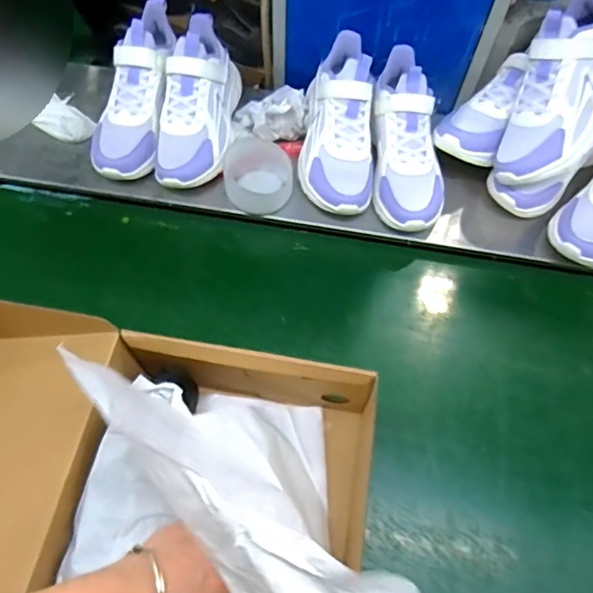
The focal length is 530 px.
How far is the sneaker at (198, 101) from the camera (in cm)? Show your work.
Opposite edges: (209, 14), (190, 188)
Physical span across the view ≈ 23.8 cm
Span in pixels = sqrt((209 - 190)^2 + (188 - 14)^2) = 175 px
Depth = focal length * physical span / span in pixels = 530 * 23.8 / 175 = 72.1 cm
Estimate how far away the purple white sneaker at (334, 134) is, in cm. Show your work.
Opposite edges: (342, 30), (341, 214)
Physical span across the view ≈ 24.2 cm
Span in pixels = sqrt((342 - 341)^2 + (214 - 30)^2) = 184 px
Depth = focal length * physical span / span in pixels = 530 * 24.2 / 184 = 69.7 cm
